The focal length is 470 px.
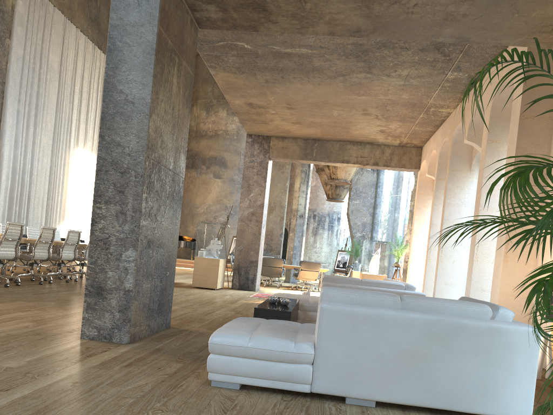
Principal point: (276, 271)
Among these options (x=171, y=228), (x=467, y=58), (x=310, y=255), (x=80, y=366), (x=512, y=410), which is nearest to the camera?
(x=512, y=410)

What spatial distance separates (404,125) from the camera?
971cm

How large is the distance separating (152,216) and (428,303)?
259cm

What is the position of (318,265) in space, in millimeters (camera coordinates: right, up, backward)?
(1238, 179, -13858)

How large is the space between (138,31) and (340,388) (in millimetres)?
3384

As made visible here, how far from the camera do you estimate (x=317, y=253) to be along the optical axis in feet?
82.0

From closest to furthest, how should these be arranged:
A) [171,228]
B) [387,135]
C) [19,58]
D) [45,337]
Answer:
[45,337] → [171,228] → [387,135] → [19,58]

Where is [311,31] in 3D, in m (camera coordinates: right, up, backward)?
(0.37, 2.50, -4.95)

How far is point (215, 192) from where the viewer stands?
25452 mm

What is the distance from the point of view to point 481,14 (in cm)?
430

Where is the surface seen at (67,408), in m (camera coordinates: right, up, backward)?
(-1.07, -0.70, -2.43)

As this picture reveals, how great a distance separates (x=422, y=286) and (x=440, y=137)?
362 centimetres

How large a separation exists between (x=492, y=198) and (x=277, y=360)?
4.85 meters

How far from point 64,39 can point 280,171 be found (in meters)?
9.00

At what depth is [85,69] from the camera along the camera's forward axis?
1856 centimetres

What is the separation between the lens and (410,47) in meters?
6.32

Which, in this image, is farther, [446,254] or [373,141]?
[373,141]

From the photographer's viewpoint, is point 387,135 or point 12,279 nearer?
point 12,279

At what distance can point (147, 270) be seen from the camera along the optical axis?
4.38 metres

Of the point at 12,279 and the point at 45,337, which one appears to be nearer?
the point at 45,337

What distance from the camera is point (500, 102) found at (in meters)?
6.45

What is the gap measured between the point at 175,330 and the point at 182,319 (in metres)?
0.86

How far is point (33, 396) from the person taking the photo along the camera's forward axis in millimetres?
2559
